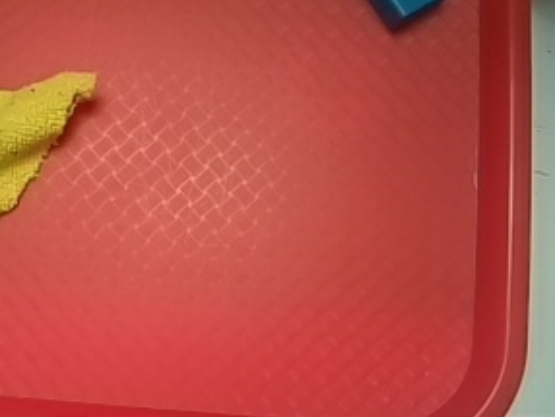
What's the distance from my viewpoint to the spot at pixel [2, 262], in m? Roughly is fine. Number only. 0.31
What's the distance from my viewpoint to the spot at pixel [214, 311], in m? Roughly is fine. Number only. 0.33
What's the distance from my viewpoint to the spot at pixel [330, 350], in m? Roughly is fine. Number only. 0.33
